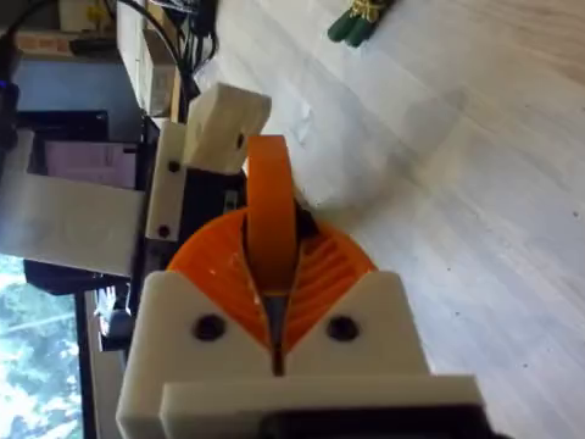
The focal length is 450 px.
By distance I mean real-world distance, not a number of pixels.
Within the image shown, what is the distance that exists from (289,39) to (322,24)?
0.257ft

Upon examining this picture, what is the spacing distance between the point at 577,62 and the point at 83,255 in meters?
0.31

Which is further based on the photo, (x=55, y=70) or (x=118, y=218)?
(x=55, y=70)

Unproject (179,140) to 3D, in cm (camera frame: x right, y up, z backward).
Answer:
(-7.3, 5.1, -28.3)

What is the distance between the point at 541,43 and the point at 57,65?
11.951 feet

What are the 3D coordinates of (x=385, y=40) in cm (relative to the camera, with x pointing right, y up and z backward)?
(7.8, 15.0, -37.8)

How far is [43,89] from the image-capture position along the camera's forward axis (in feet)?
10.43

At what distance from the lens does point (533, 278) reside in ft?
0.89

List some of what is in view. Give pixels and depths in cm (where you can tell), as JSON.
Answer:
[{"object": "dark-green vegetable", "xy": [361, 18], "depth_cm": 37.0}, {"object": "cream-white holder", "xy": [226, 122]}]

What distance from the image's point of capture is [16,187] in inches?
10.87

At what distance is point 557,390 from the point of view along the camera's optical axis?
0.26 meters

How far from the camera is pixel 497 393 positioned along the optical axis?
295mm

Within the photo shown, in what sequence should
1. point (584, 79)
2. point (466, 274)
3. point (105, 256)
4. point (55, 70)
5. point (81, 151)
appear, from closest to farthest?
1. point (584, 79)
2. point (105, 256)
3. point (466, 274)
4. point (81, 151)
5. point (55, 70)

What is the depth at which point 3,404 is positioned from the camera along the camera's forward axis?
91.14 inches

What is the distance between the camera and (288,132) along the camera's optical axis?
1.792 ft

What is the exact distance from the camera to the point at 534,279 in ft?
0.88

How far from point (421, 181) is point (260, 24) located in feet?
1.24

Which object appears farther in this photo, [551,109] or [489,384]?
[489,384]
